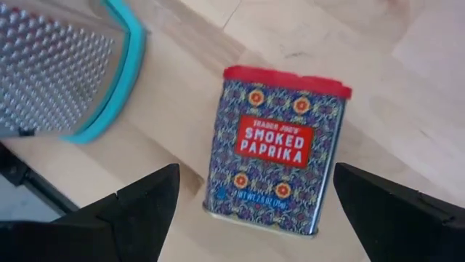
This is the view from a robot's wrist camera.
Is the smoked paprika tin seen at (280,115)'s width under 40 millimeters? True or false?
false

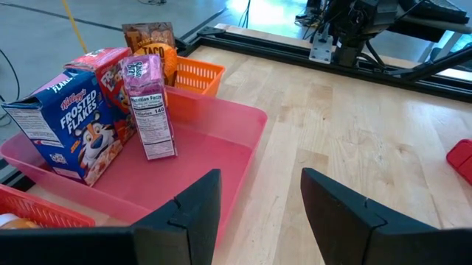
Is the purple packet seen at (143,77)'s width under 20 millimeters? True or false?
false

